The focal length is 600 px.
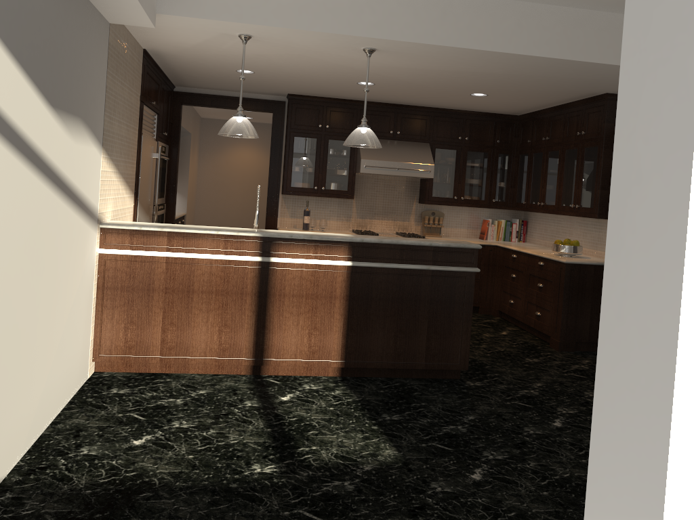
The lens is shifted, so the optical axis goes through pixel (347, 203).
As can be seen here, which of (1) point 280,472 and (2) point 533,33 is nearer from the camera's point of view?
(1) point 280,472

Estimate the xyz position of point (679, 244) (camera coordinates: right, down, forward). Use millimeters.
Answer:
(392, 49, 706)

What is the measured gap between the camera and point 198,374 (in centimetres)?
447

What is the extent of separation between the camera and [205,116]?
10679 mm

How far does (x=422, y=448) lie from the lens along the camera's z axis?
3.43 metres

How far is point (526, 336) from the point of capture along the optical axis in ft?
21.2

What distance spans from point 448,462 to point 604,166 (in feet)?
12.5

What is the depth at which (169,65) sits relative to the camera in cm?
609

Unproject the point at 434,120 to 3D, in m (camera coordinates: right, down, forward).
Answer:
(1.13, -1.07, 7.72)

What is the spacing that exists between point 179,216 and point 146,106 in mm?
3112

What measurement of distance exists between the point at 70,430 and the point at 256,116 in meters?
7.39

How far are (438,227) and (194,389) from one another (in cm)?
454

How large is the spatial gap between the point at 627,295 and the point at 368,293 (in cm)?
384

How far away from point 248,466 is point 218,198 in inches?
329

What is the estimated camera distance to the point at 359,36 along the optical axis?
4443 millimetres

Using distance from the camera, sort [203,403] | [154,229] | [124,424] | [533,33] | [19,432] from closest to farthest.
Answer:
[19,432] → [124,424] → [203,403] → [154,229] → [533,33]

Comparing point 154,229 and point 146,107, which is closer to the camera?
point 154,229

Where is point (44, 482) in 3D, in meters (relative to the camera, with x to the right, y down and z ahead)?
(-1.40, 1.29, 2.77)

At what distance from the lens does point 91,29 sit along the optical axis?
372 cm

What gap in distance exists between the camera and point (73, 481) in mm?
2794

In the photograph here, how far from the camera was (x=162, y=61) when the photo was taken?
19.5ft

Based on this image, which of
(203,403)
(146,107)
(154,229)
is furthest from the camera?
(146,107)

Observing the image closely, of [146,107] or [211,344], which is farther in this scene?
[146,107]
